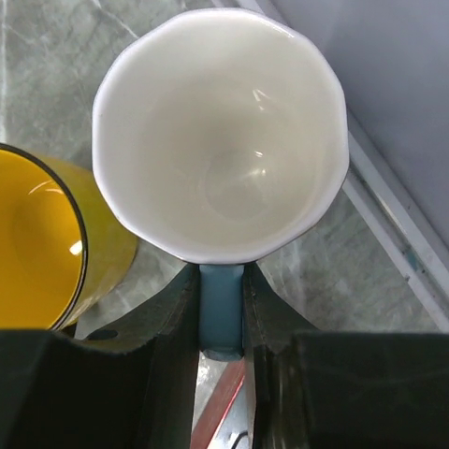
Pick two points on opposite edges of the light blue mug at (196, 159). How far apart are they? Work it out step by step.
Real size ≈ 8.0 cm
Opposite edges: (95, 100), (309, 227)
Apparent size = √((309 − 95)² + (227 − 100)²) = 249 px
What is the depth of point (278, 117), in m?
0.142
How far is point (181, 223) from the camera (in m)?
0.142
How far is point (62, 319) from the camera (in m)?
0.145
